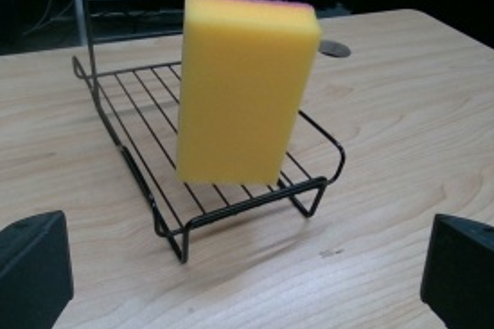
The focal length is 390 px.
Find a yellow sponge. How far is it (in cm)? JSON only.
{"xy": [252, 38], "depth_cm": 19.4}
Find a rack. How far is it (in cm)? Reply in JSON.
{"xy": [135, 92], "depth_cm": 39.4}
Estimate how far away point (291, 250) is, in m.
0.278
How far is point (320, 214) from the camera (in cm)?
30.5
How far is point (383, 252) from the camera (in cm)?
28.6
